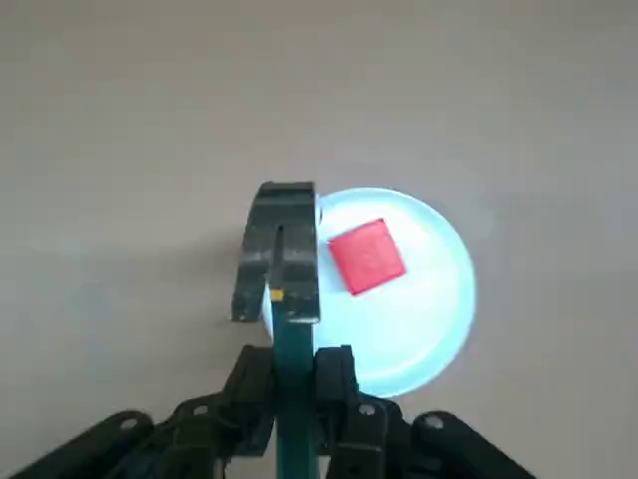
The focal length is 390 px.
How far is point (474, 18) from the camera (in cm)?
34.8
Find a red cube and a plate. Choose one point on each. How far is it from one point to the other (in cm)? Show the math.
Red cube: at (366, 254), depth ≈ 29.7 cm
Plate: at (406, 326), depth ≈ 34.5 cm
Gap in the image plane ≈ 7.7 cm
Depth gap = 34.5 - 29.7 = 4.8 cm
Total distance = √(gap in the image plane² + depth gap²) = √(7.7² + 4.8²) = 9.1 cm
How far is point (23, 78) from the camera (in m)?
0.34
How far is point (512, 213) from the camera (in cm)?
35.1
